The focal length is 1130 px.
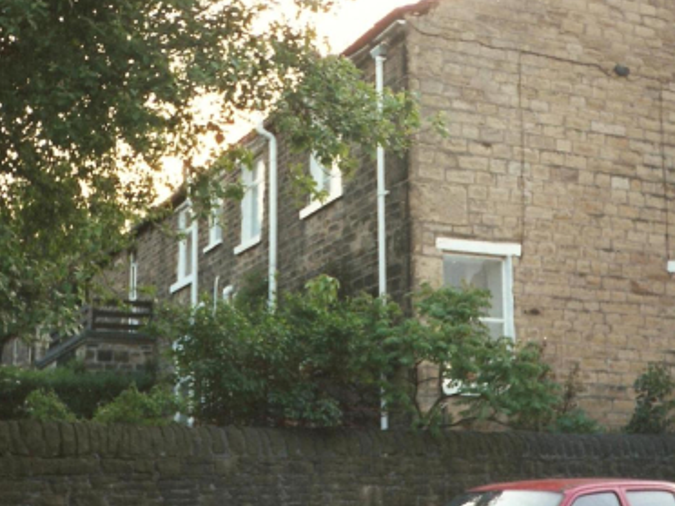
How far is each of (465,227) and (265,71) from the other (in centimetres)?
668

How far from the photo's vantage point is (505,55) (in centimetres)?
1734

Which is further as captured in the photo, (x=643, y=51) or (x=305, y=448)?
(x=643, y=51)

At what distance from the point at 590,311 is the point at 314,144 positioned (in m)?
7.71

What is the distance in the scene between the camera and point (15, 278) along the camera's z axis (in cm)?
1013

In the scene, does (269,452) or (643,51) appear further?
(643,51)

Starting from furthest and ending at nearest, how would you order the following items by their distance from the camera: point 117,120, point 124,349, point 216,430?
point 124,349 → point 216,430 → point 117,120

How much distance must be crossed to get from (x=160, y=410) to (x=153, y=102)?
4612mm

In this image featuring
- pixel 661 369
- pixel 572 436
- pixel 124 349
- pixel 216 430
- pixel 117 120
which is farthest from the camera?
pixel 124 349

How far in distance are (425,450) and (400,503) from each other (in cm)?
69

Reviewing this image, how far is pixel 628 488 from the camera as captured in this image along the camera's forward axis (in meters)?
9.12

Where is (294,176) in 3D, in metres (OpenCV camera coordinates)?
(-0.43, -0.77, 11.48)

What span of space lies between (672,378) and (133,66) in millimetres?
10980

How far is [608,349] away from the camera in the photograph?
16984 mm

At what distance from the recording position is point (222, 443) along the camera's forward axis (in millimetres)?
11428

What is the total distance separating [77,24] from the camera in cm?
929

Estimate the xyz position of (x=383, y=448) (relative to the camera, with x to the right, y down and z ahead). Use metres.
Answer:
(0.51, 2.17, 12.51)

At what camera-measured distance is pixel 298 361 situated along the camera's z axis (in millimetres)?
12661

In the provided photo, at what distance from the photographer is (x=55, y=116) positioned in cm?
903

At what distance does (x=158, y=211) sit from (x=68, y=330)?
2.82 meters

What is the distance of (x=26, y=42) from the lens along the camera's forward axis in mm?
9029

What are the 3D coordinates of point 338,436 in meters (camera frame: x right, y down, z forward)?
(0.01, 1.99, 12.23)

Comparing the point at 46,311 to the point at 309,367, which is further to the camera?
the point at 309,367
